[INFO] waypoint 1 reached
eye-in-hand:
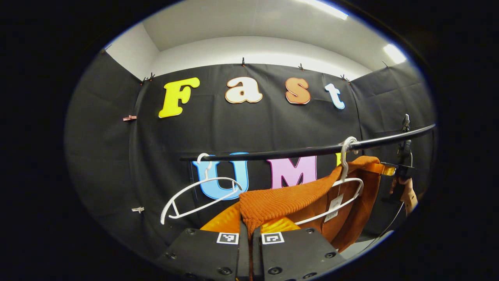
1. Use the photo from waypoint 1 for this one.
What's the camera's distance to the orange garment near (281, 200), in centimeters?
Approximately 11.6 centimetres.
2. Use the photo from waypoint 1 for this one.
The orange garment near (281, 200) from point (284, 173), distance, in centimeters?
Approximately 62.8 centimetres.
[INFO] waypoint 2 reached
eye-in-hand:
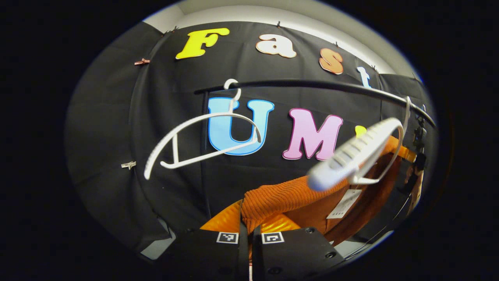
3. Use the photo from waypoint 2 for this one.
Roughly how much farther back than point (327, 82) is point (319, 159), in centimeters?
Approximately 50.5 centimetres.
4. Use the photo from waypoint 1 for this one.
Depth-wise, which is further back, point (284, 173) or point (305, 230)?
Point (284, 173).
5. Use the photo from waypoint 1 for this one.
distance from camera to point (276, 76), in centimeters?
Approximately 80.6 centimetres.
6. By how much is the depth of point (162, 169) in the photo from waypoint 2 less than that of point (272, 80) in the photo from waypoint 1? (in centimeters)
17.9 centimetres.
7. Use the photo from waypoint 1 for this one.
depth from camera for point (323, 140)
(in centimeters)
Approximately 74.9 centimetres.
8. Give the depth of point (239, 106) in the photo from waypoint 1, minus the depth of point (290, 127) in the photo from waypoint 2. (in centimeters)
13.0 centimetres.
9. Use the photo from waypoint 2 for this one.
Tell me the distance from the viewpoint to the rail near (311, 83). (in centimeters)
Approximately 17.3 centimetres.
